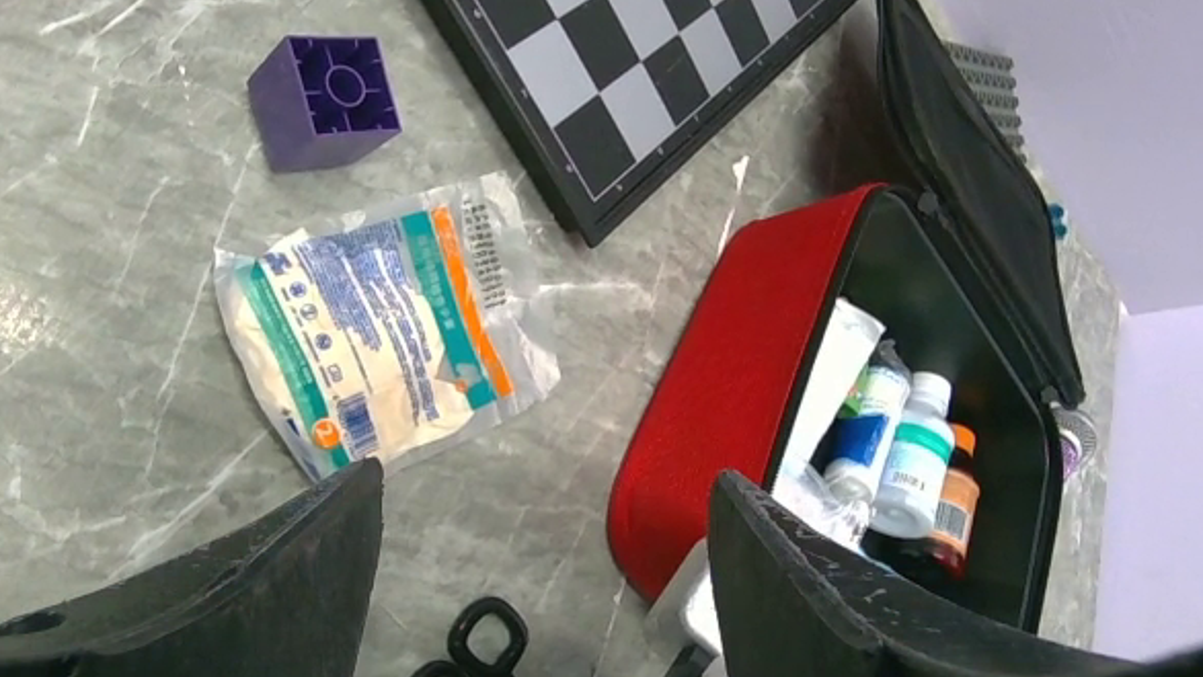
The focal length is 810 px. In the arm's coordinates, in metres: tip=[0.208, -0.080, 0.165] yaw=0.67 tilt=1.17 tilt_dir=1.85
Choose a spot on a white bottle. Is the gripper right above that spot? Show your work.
White bottle: at (922, 440)
Going straight down, the gripper lands at: (243, 486)
Offset right in the picture ≈ 0.367 m
Offset up in the picture ≈ 0.035 m
Picture right, in the arm's axes = (cos(yaw), sin(yaw)) = (cos(0.67), sin(0.67)) = (0.784, 0.621)
Picture up, in the arm's axes = (-sin(yaw), cos(yaw)) = (-0.621, 0.784)
Move = offset right · picture right + offset up · picture up = 0.367 · (0.784, 0.621) + 0.035 · (-0.621, 0.784) = (0.266, 0.255) m
Target = tip + move = (0.208, -0.080) + (0.266, 0.255) = (0.474, 0.175) m
Length of the move = √(0.266² + 0.255²) = 0.368 m
Lined up (within 0.02 m)? 0.368 ≥ 0.02, so no
